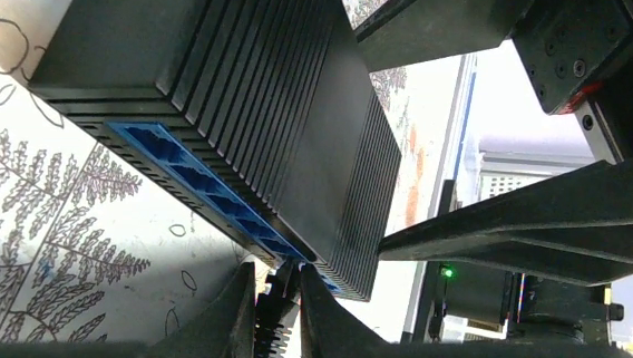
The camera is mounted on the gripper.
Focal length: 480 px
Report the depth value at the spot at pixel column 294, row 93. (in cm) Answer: It's about 11.3 cm away.
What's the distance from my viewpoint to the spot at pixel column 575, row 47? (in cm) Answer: Roughly 17.1 cm from the viewpoint.
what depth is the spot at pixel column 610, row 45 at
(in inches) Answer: I'd estimate 6.2 in.
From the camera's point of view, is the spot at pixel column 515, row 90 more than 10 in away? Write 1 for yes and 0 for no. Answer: 1
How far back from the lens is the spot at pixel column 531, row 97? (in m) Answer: That's 0.681 m.
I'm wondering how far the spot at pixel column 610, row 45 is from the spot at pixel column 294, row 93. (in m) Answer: About 0.108 m.
